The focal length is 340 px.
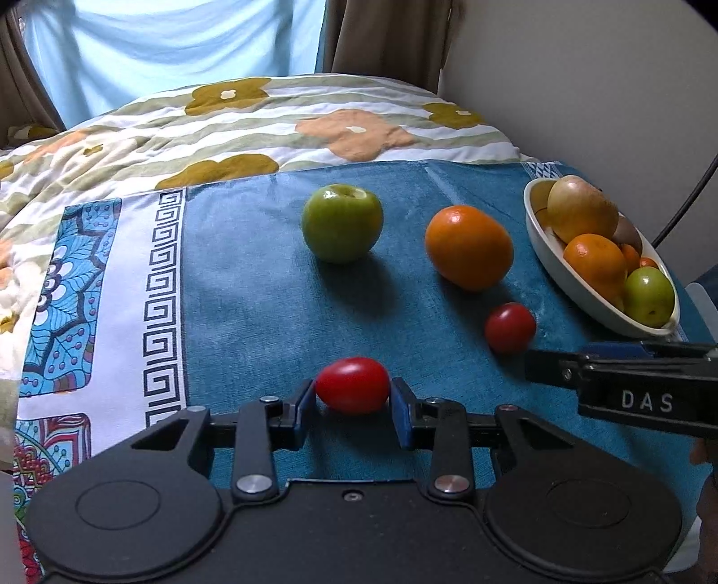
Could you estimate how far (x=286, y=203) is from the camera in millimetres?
257

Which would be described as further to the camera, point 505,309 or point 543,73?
point 543,73

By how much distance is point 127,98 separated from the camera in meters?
0.939

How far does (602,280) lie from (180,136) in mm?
902

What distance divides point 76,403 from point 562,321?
1.067ft

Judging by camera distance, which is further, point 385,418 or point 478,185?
point 478,185

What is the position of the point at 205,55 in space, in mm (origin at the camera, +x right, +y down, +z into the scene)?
(-603, -1040, 968)

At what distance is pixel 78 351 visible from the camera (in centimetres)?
15.7

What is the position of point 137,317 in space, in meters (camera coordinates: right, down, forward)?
(-0.134, 0.004, 0.178)

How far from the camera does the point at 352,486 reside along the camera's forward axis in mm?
64

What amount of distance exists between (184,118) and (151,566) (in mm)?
1032

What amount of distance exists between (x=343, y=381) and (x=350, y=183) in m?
0.200

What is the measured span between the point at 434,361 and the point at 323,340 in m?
0.064

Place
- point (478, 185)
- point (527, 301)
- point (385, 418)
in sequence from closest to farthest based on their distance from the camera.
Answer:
point (385, 418), point (527, 301), point (478, 185)

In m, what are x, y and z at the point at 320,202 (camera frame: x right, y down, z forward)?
(-0.020, -0.065, 0.192)

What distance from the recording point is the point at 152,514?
45 mm

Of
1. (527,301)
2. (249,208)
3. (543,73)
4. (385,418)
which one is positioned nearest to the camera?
(385,418)

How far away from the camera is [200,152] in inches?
24.88

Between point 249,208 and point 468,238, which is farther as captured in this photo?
point 249,208

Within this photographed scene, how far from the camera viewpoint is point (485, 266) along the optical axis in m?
0.196

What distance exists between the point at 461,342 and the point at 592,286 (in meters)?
0.117

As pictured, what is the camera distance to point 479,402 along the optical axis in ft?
0.573

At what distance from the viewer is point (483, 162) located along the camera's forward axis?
0.720 m
